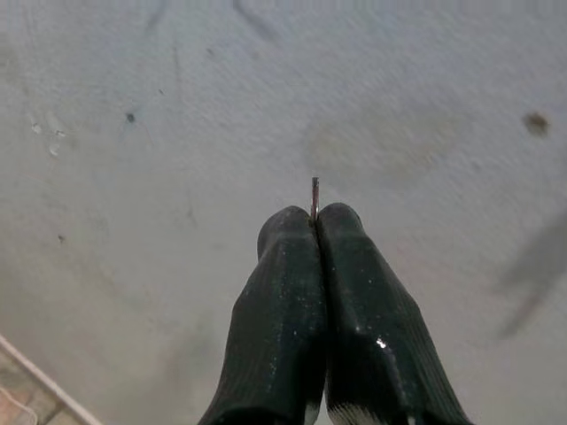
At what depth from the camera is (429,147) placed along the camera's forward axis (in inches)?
6.55

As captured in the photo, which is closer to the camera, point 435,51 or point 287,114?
point 435,51

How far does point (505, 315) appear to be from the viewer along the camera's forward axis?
0.592 feet

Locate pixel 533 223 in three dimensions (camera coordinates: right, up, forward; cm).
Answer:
(11.0, -0.9, 15.6)

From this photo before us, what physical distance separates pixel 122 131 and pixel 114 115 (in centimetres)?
1.3

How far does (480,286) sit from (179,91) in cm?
20.9

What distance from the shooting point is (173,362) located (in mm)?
426

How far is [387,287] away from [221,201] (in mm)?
203

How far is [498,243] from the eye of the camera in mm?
168

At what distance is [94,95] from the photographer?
28.6 cm

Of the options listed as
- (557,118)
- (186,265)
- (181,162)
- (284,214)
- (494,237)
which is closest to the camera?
(284,214)

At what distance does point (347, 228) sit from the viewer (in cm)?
8.2

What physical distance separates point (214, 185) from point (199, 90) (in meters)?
0.064

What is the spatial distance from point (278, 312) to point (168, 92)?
8.46 inches

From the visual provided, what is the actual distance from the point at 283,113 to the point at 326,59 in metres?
0.039

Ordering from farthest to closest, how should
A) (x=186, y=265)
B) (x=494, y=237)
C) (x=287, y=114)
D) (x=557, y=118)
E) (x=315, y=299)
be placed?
(x=186, y=265)
(x=287, y=114)
(x=494, y=237)
(x=557, y=118)
(x=315, y=299)

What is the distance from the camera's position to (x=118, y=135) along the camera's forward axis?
0.957 ft

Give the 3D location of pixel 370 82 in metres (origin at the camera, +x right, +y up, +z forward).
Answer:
(0.041, 0.056, 0.168)

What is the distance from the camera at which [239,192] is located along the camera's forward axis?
0.242 meters

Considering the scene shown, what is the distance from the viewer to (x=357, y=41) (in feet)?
0.535

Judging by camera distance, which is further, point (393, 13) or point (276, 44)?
point (276, 44)

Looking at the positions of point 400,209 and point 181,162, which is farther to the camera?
point 181,162

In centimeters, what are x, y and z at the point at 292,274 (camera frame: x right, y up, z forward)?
(0.2, -1.3, 6.6)
